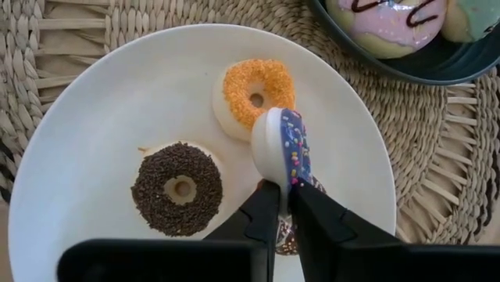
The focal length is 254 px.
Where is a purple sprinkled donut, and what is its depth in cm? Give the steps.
Position in the image: (283, 149)
Endpoints: (273, 108), (288, 197)
Size in pixels = √((288 − 273)² + (197 − 108)²) = 90 px
Physical size ≈ 3.7 cm
Depth = focal length × physical size / size in pixels = 254 × 3.7 / 90 = 10.4 cm
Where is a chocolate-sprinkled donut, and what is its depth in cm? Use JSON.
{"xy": [175, 188], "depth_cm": 12.3}
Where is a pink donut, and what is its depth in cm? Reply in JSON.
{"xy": [387, 21], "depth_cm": 15.1}
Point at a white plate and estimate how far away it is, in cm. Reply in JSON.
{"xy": [93, 117], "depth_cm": 12.4}
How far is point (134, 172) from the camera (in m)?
0.131
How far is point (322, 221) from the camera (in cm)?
6.6
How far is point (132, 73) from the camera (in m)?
0.129
